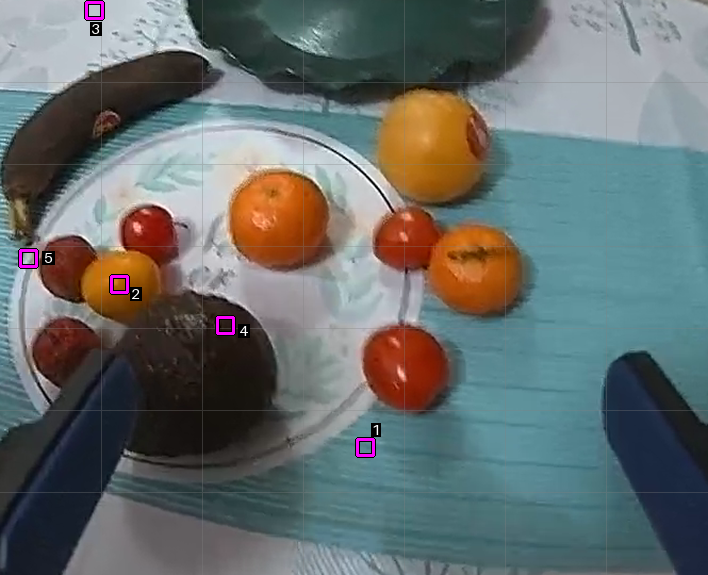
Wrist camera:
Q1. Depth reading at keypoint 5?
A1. about 31.3cm

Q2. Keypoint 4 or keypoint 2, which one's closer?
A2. keypoint 4

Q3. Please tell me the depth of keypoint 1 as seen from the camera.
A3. about 25.6cm

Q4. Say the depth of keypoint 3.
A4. about 43.8cm

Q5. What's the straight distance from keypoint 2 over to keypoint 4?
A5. about 7.1cm

